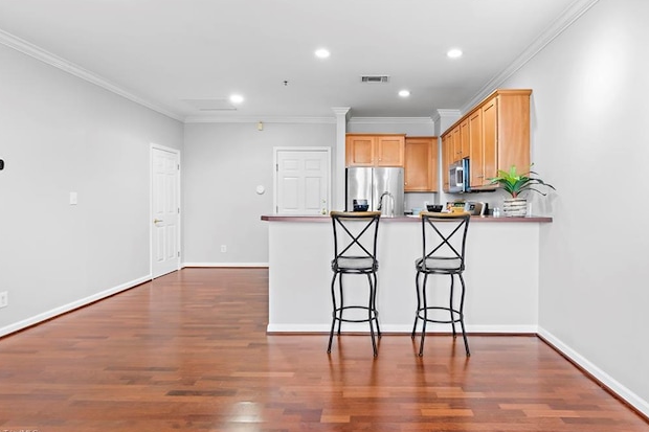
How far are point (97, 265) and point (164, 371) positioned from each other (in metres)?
2.57

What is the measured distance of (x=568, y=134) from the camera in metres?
2.86

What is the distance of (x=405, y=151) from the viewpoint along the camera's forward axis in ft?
20.3

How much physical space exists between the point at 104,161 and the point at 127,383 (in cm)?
315

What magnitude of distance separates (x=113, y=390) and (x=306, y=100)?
4315mm

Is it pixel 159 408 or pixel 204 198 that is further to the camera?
pixel 204 198

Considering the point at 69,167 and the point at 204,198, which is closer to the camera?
the point at 69,167

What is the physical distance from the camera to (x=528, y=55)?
11.7 feet

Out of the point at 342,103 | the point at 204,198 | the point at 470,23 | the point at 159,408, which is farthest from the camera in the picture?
the point at 204,198

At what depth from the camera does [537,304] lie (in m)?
3.30

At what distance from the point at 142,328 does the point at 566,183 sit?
382 centimetres

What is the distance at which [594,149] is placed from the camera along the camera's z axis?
8.37 ft

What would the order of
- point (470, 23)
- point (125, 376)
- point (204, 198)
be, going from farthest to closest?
point (204, 198) > point (470, 23) > point (125, 376)

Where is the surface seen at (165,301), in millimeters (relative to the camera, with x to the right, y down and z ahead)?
(-1863, 1009, 4458)

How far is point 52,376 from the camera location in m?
2.54

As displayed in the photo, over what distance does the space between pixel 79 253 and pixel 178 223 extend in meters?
2.33

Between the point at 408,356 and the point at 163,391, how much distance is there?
1693 millimetres

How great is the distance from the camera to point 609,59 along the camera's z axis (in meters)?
2.42

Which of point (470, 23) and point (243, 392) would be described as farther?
point (470, 23)

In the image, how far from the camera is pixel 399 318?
3345 mm

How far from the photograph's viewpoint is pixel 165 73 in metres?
4.39

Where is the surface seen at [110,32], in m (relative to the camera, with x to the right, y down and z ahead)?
(-1.88, -1.61, 3.34)

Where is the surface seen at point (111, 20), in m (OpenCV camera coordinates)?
(-1.74, -1.60, 3.11)
